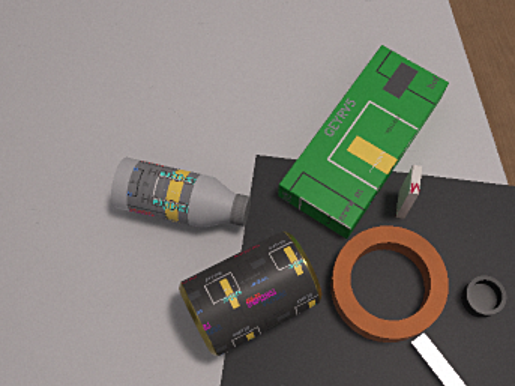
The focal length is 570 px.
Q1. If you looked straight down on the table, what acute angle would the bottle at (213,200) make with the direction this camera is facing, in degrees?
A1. approximately 71 degrees

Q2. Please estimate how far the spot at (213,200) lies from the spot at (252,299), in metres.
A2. approximately 0.110 m

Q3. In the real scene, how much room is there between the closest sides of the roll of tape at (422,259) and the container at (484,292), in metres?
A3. approximately 0.019 m

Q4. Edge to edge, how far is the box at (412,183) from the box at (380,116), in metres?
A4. approximately 0.017 m

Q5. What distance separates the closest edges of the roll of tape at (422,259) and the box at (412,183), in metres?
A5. approximately 0.019 m

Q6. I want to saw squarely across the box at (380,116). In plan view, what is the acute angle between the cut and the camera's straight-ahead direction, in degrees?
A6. approximately 55 degrees

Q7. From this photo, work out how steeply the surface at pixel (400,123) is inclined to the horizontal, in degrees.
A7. approximately 0 degrees

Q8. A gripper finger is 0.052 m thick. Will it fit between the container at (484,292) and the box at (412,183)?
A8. yes

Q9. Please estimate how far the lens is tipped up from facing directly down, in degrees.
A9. approximately 23 degrees

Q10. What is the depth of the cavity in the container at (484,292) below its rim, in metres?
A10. approximately 0.014 m

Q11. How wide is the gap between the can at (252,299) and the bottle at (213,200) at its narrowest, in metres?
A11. approximately 0.028 m

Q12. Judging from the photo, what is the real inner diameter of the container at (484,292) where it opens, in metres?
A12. approximately 0.030 m

